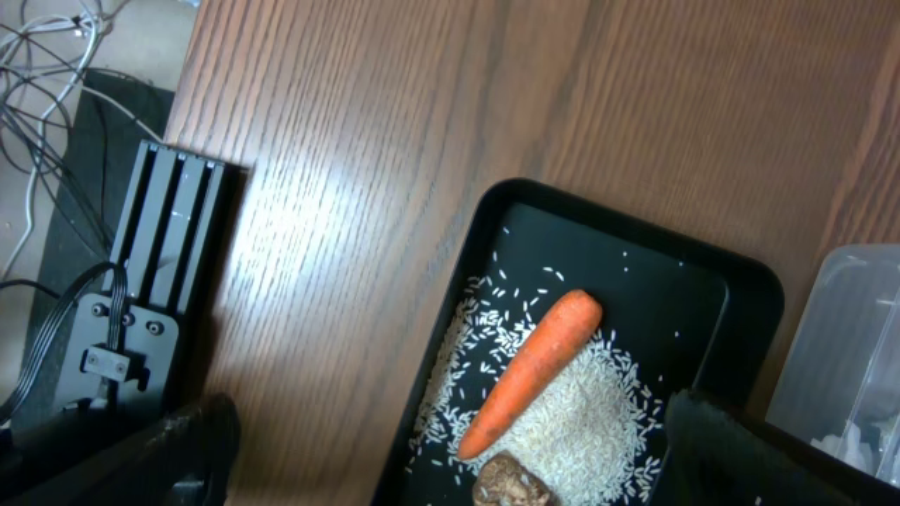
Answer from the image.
(1) what depth is the black tray at x=692, y=290 at
Solution: Roughly 0.298 m
(2) Across, is the carrot at x=557, y=339 bigger than 0.06 m?
Solution: No
(3) Estimate the actual length of the carrot at x=557, y=339.
Solution: Roughly 0.135 m
